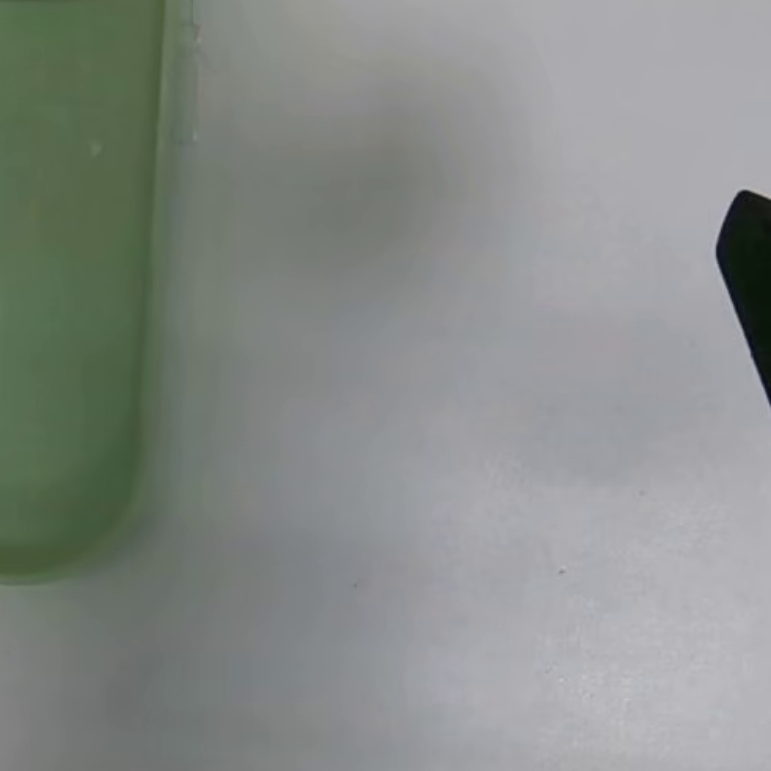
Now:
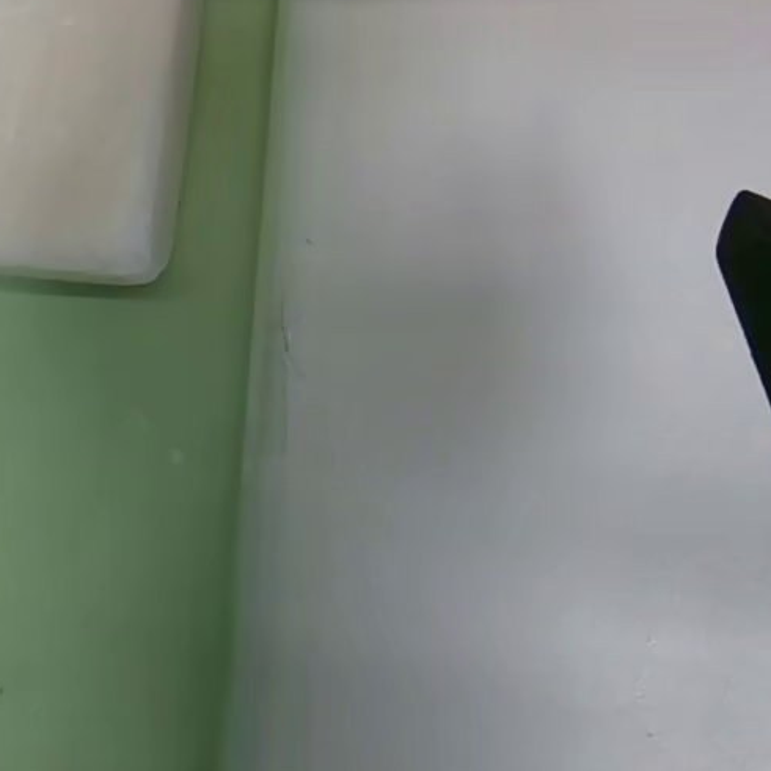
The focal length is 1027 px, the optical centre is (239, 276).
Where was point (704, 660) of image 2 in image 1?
[565, 313]
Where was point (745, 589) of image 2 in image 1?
[603, 252]
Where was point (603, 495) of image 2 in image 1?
[484, 174]
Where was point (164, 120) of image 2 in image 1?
out of view
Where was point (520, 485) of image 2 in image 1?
[410, 168]
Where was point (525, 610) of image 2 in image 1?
[412, 277]
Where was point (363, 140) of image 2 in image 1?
out of view
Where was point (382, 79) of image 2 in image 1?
out of view
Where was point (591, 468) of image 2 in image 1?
[474, 151]
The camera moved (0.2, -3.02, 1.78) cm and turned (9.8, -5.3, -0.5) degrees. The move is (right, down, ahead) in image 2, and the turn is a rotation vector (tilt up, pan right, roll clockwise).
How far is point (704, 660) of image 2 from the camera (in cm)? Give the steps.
In image 1: (565, 313)
Lens distortion: small
With the camera's turn undone = (565, 313) rotated by (-9.8, 5.3, 0.5) degrees = (681, 500)
Parallax in y = 500 - 660 = -160 px
Pixels from centre = 500 - 276 = 224 px
Depth = (focal length * move down - pixels from centre * move ahead) / parallax = (1027 * (-3.02) - 224 * 1.78) / (-160) = (-3101.54 - 398.72) / (-160) = -3500.26 / (-160) = 21.9 cm
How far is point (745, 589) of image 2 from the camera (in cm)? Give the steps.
In image 1: (603, 252)
Lens distortion: small
With the camera's turn undone = (603, 252) rotated by (-9.8, 5.3, 0.5) degrees = (718, 435)
Parallax in y = 435 - 589 = -154 px
Pixels from centre = 435 - 276 = 159 px
Depth = (focal length * move down - pixels from centre * move ahead) / parallax = (1027 * (-3.02) - 159 * 1.78) / (-154) = (-3101.54 - 283.02) / (-154) = -3384.56 / (-154) = 22.0 cm
